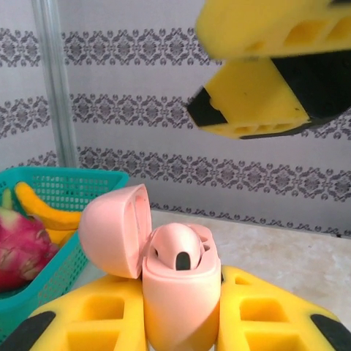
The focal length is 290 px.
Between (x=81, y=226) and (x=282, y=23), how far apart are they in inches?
2.93

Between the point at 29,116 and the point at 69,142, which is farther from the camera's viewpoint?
the point at 69,142

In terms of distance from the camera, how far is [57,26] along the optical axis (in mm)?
645

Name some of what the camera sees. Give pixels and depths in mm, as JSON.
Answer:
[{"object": "lid", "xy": [115, 230], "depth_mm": 68}, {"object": "pink charging case", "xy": [180, 292], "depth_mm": 65}, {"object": "pale pink earbud", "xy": [178, 250], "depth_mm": 69}]

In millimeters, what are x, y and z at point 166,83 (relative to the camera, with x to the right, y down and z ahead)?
(-19, -198, 622)

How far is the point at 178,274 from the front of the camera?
66 mm

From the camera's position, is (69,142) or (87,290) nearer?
(87,290)

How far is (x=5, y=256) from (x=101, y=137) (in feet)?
1.320

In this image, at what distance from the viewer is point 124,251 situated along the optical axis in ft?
0.219

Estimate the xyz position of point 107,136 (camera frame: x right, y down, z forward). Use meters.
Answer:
(-0.166, -0.096, 0.713)

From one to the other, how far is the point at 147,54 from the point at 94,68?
0.440ft

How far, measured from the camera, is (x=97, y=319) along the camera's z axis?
0.071 metres

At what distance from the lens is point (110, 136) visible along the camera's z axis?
0.712 m

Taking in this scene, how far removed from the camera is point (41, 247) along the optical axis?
390 mm

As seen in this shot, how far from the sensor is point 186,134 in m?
0.649

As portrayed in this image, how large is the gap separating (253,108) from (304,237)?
1.534 ft

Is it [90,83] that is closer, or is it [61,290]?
[61,290]

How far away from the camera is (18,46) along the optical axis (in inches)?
23.53
